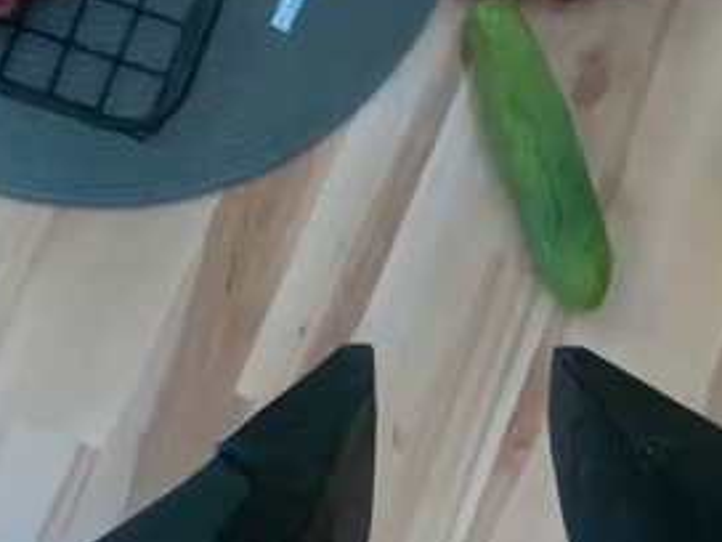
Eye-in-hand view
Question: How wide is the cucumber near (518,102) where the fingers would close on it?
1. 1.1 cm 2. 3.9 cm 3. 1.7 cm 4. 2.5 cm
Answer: 2. 3.9 cm

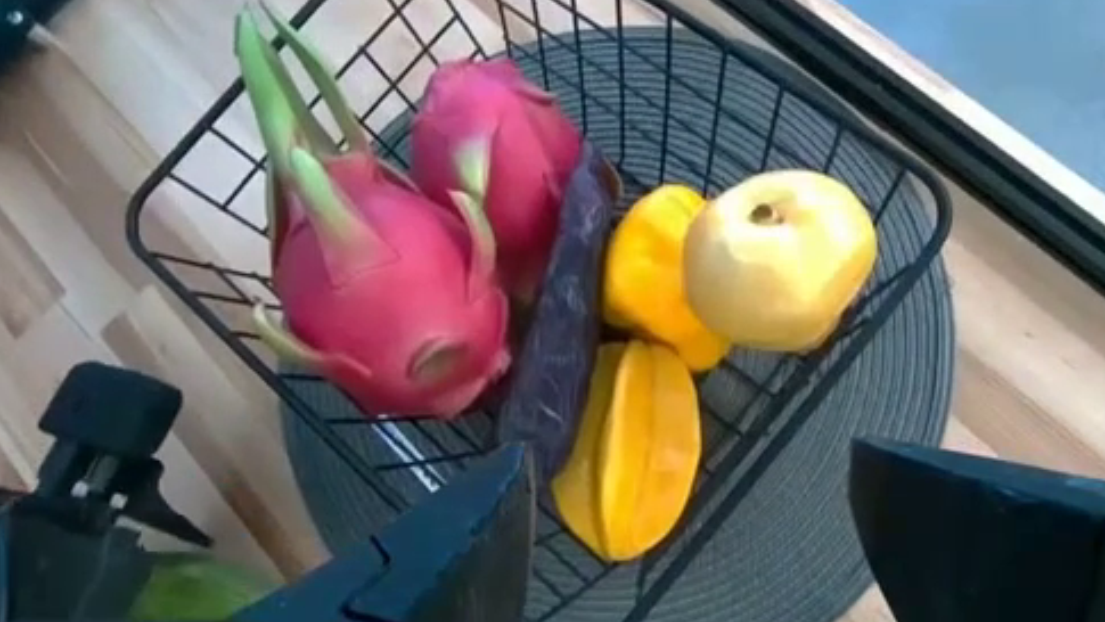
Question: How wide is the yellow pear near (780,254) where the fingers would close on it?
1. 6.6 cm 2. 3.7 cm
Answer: 1. 6.6 cm

